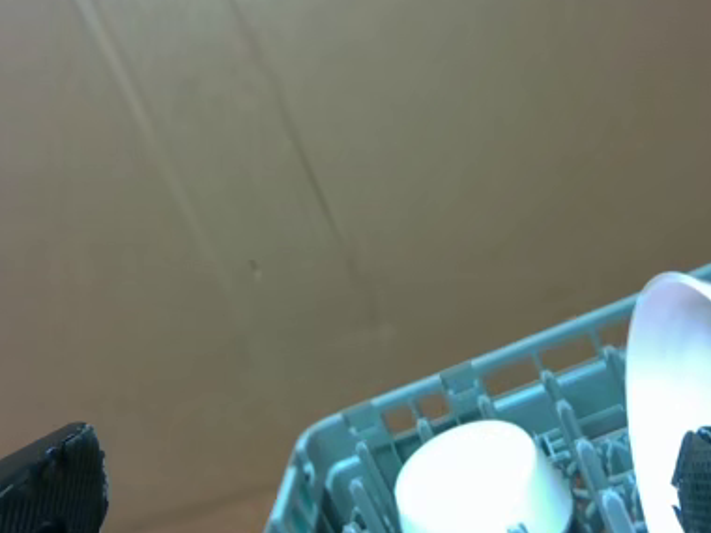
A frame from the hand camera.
Q: Would the gripper still be short of the cup located at column 481, row 487 after advancing 30 centimeters in the direction it points? (Y/N)
A: N.
Q: How far left or right of the fingertips is the cup located at column 481, row 487? Reply in plain English.
A: To line the gripper up with the cup located at column 481, row 487, it needs to move 5.4 centimeters to the right.
Q: From the hand camera, give the cup located at column 481, row 487's vertical offset from the gripper centerline. Reply in plain English.
A: The up/down offset of the cup located at column 481, row 487 from the tool axis, in the end effector's frame, is 22.2 centimeters down.
